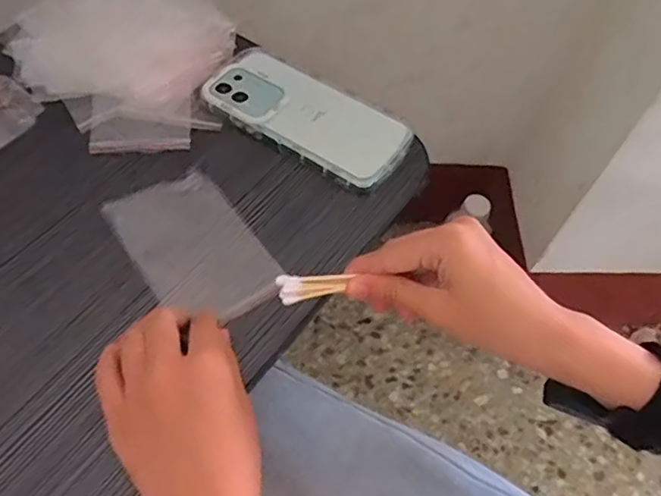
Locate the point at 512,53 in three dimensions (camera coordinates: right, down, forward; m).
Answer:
(0.219, -0.233, 0.697)

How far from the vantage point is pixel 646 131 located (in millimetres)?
589

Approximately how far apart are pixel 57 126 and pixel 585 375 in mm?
413

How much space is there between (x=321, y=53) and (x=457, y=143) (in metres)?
0.26

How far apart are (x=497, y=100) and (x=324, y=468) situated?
56.5 cm

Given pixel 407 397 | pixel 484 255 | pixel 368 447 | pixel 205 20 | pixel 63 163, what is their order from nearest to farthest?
pixel 484 255 < pixel 368 447 < pixel 63 163 < pixel 205 20 < pixel 407 397

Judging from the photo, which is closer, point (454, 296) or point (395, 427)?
point (454, 296)

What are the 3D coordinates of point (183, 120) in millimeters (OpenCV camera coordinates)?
(-117, -101, 460)

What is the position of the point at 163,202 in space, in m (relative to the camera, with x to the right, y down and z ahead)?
(-0.121, -0.033, 0.419)

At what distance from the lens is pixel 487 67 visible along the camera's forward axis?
2.407 ft

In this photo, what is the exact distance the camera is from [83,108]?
0.46m

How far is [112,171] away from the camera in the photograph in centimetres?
44.3

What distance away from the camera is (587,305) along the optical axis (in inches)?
37.95

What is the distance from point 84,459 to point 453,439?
62.5cm

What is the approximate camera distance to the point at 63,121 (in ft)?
1.50

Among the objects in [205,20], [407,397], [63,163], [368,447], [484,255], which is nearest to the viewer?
[484,255]

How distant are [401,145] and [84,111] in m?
0.25

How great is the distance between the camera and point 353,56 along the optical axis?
73.6 centimetres

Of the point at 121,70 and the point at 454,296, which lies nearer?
the point at 454,296

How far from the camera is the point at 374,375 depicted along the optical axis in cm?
88.0

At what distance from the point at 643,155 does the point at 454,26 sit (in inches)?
10.26

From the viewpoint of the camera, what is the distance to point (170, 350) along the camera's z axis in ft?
1.01

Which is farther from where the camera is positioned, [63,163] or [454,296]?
[63,163]
